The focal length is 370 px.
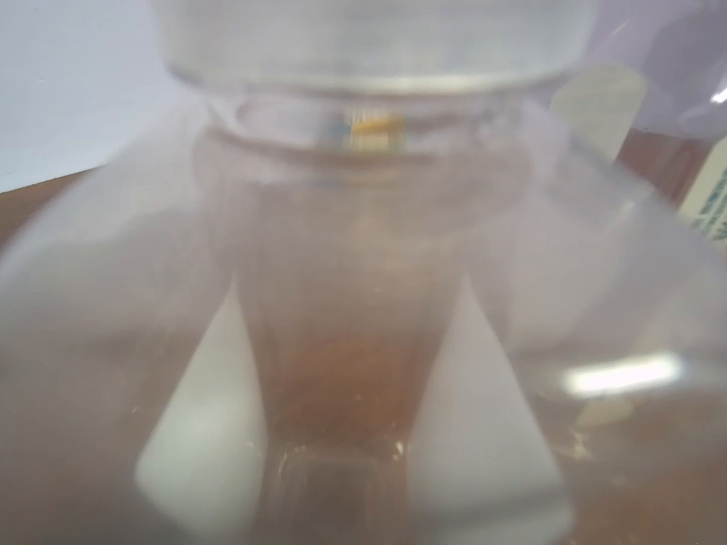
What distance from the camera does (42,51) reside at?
0.361 metres

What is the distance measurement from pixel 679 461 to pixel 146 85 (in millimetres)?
574

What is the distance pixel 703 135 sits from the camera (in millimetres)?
120

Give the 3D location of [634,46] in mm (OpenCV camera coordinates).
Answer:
(80, -64, 127)

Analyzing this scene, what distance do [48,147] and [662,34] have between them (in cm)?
52.7

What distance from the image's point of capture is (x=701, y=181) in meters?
0.125

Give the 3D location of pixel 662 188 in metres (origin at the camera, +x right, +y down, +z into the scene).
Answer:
(0.092, -0.024, 0.131)

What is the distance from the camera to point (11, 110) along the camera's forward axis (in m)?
0.356

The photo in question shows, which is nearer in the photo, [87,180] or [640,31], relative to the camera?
[640,31]

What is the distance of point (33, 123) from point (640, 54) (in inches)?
20.41

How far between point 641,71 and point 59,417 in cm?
25.3

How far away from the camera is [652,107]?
0.128 metres

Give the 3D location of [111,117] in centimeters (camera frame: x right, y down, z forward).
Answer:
(-31.3, -18.0, 43.0)

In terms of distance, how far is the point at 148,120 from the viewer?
0.463 m

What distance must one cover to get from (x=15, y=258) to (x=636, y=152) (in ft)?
1.180

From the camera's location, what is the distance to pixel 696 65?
119 millimetres

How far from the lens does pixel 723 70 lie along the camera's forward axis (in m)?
0.117

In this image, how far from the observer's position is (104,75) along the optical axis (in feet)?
1.347

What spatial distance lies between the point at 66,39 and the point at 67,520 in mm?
461
